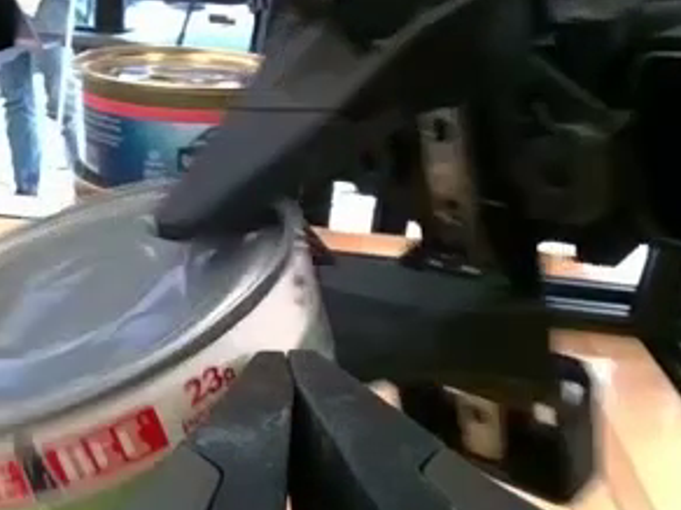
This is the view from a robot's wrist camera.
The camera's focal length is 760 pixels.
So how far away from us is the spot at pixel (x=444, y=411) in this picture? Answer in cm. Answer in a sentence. The camera sees the spot at pixel (x=444, y=411) at a depth of 20.2 cm.
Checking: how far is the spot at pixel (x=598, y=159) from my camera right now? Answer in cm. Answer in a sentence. The distance between the camera and the spot at pixel (x=598, y=159) comes out to 16.9 cm.
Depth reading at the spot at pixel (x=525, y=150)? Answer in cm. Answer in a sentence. The z-distance from the camera to the spot at pixel (x=525, y=150) is 17.4 cm.
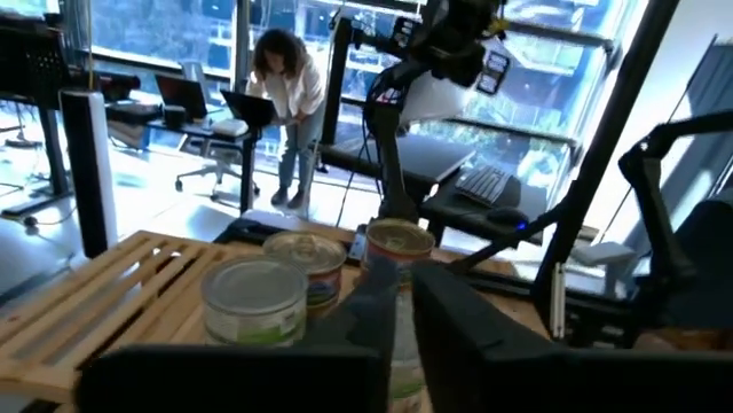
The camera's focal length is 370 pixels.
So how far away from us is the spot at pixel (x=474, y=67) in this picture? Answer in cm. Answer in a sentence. The camera sees the spot at pixel (x=474, y=67) at a depth of 49.8 cm.
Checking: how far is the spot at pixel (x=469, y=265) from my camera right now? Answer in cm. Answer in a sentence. The distance between the camera and the spot at pixel (x=469, y=265) comes out to 82.9 cm.
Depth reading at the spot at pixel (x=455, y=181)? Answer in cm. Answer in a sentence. The z-distance from the camera to the spot at pixel (x=455, y=181) is 126.0 cm.
